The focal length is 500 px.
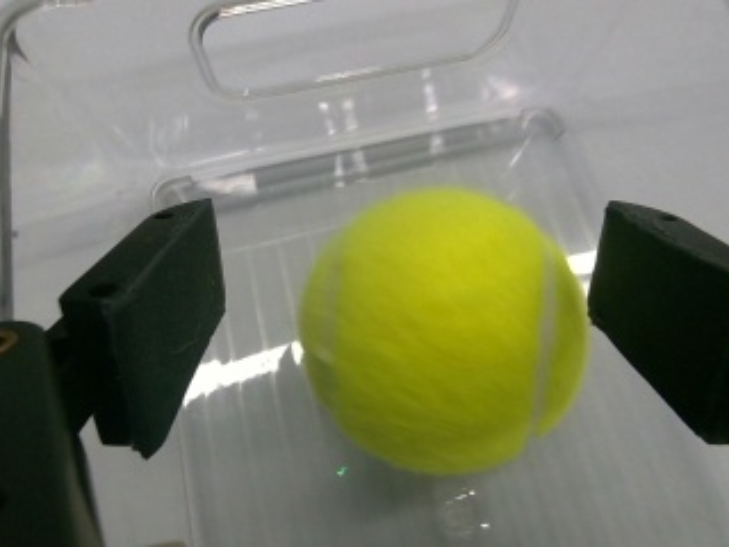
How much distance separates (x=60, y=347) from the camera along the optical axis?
0.072 meters

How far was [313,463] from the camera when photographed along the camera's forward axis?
0.142 meters

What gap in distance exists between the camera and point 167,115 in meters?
0.183

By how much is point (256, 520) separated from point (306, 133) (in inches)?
5.03

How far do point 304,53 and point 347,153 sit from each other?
49 millimetres

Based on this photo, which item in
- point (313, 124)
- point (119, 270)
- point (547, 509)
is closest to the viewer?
point (119, 270)

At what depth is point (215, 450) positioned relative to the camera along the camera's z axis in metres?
0.143

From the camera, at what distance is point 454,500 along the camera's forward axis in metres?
0.139

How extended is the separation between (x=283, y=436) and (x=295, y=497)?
17 mm

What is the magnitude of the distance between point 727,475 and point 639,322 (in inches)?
3.68

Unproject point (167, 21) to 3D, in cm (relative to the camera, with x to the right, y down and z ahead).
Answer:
(-7.9, -10.1, 19.8)

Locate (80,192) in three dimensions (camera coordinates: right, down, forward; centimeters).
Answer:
(-9.9, -2.8, 17.5)

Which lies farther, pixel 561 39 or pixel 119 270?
pixel 561 39

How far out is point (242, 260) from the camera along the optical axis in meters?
0.164

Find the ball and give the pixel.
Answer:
[445, 331]

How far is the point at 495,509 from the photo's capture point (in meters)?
0.138

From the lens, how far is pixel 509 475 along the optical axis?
0.141 m

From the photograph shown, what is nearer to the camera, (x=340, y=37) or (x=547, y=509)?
(x=547, y=509)
